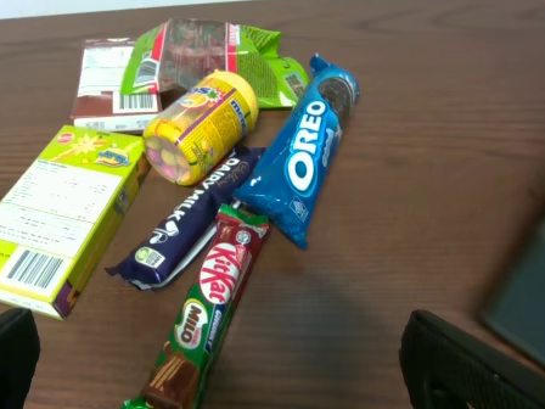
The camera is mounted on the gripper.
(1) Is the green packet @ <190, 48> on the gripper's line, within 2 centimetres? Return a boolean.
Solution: False
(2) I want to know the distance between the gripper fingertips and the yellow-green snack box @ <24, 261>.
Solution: 18.5 centimetres.
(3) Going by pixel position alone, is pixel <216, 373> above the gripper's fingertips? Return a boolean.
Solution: False.
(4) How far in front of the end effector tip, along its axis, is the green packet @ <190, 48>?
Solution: 34.7 centimetres.
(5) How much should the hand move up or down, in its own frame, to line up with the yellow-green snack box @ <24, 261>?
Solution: Down 7.2 centimetres.
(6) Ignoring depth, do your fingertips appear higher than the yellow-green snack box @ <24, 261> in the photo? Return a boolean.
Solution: False.
